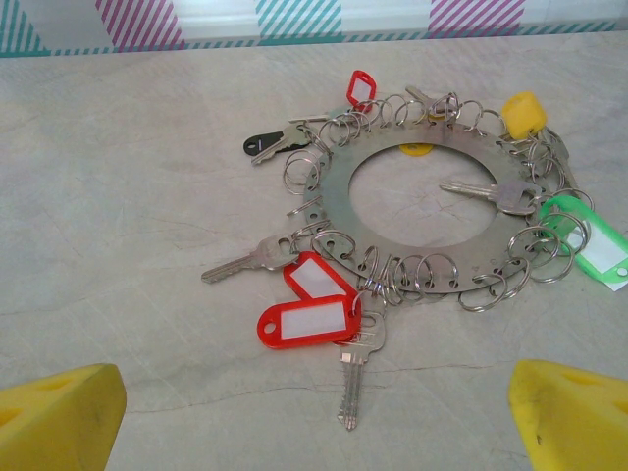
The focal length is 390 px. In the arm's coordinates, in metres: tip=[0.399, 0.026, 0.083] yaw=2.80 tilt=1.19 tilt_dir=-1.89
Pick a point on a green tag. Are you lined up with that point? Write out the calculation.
Green tag: at (591, 245)
Going straight down, the gripper lands at: (329, 454)
Error right in the picture: about 0.130 m
Error up in the picture: about 0.083 m
Picture right, in the arm's axes = (cos(yaw), sin(yaw)) = (cos(2.80), sin(2.80)) = (-0.942, 0.335)
Picture up, in the arm's axes = (-sin(yaw), cos(yaw)) = (-0.335, -0.942)
Move = error right * picture right + error up * picture up = 0.130 * (-0.942, 0.335) + 0.083 * (-0.335, -0.942) = (-0.150, -0.035) m
New position = tip + move = (0.399, 0.026) + (-0.150, -0.035) = (0.249, -0.009) m
Distance to move = sqrt((-0.150)^2 + (-0.035)^2) = 0.154 m
Lined up (within 0.02 m)? 0.154 >= 0.02, so no
